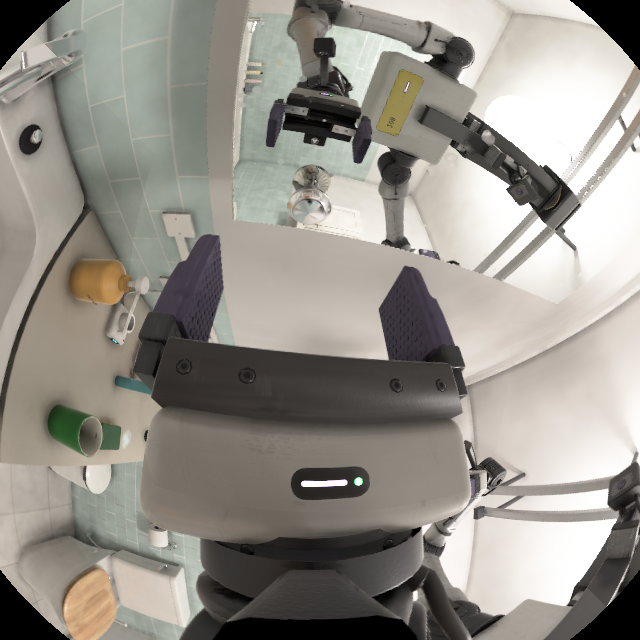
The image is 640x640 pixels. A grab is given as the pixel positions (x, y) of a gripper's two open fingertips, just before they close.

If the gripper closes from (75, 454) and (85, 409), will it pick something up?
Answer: Yes

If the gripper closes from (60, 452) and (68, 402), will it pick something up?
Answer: No

